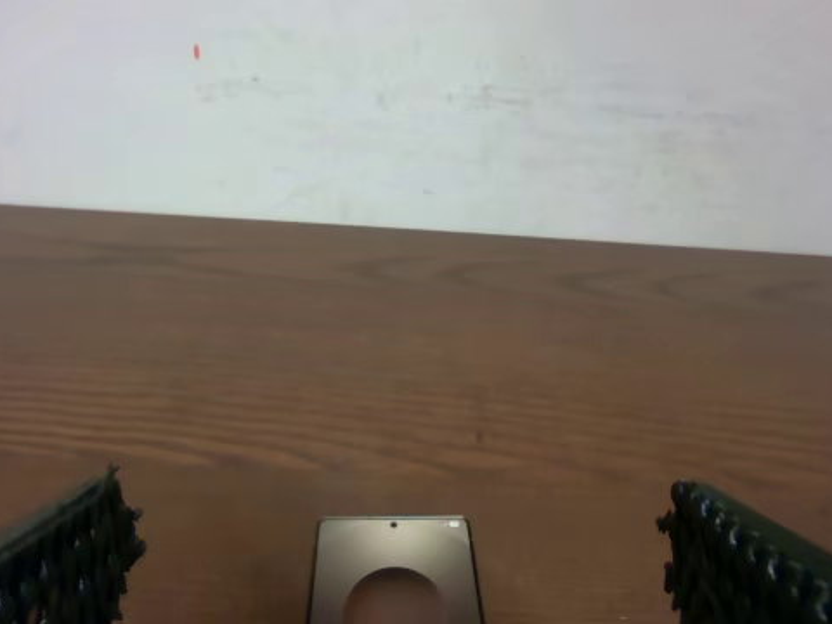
Moving straight along its axis, the tool tip reaches the level of the phone after 0.112 metres.
To point right at the phone, I need to shift 0.008 metres left and 0.157 metres down.
